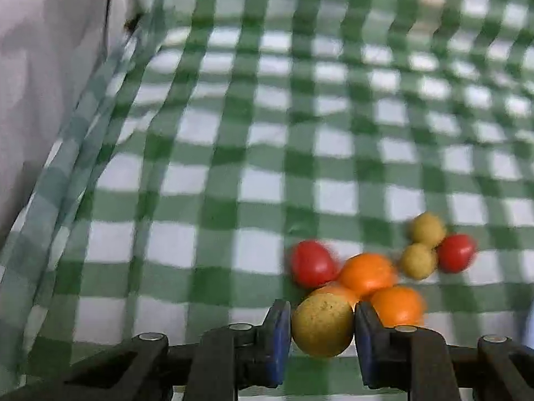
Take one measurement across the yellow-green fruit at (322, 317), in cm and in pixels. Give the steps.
Physical size ≈ 2.2 cm
Endpoints: (322, 293), (322, 357)
Size in pixels = 357 - 293 = 64 px
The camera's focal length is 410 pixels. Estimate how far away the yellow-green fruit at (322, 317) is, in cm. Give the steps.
Depth = focal length × physical size / size in pixels = 410 × 2.2 / 64 = 14.1 cm
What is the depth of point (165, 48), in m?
0.410
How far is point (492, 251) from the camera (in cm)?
33.3
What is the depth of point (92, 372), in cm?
7.3
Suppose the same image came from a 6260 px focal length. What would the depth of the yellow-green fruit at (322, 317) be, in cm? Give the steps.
Depth = focal length × physical size / size in pixels = 6260 × 2.2 / 64 = 215.2 cm
